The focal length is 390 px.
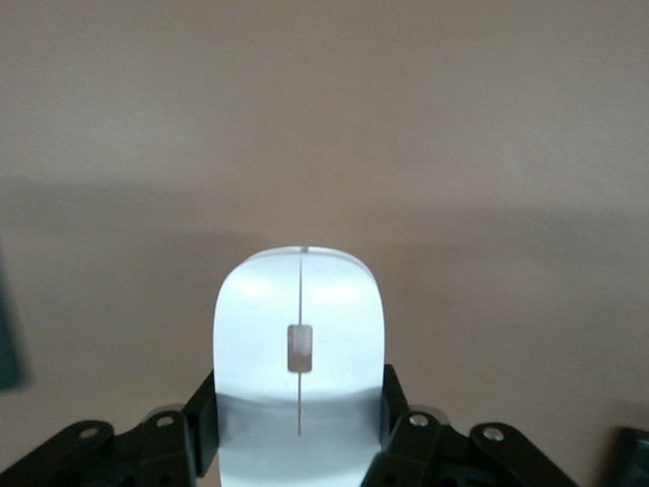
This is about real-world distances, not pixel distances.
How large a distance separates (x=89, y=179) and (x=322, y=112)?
14.5cm

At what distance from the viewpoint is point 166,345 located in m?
0.25

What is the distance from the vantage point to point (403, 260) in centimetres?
23.9

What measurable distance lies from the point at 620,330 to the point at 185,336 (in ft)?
0.90

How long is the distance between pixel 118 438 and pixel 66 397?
188 mm

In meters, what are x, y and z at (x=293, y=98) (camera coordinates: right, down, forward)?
(-0.020, -0.086, 0.225)

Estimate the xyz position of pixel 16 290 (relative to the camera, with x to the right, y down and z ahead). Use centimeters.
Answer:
(-19.6, 2.7, 24.6)

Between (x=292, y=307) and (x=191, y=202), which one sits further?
(x=191, y=202)

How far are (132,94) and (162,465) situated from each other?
20.9 cm

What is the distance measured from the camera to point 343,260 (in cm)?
12.9

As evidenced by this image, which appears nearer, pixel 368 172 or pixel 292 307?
pixel 292 307

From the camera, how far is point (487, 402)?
0.25 metres

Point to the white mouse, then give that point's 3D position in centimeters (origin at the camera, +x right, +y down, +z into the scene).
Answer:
(301,370), at (-0.8, 4.0, 12.8)

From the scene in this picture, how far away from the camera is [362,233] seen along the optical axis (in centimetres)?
23.7

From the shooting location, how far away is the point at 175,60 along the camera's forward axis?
223 millimetres

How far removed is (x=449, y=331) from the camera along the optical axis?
0.25 metres

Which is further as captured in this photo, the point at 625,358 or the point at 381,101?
the point at 625,358

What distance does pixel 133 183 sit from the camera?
0.768ft
